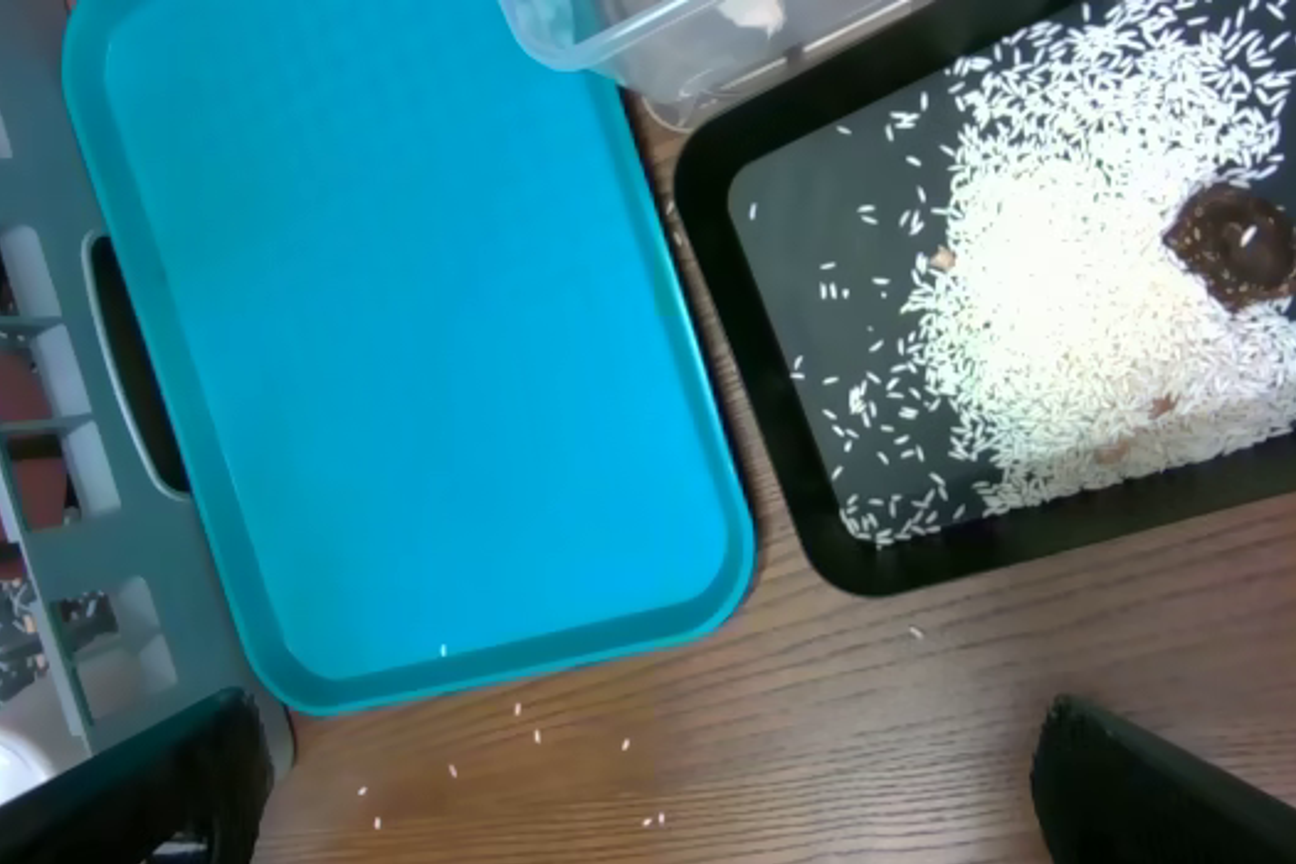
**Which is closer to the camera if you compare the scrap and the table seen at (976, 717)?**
the scrap

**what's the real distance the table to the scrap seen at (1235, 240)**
19.7 cm

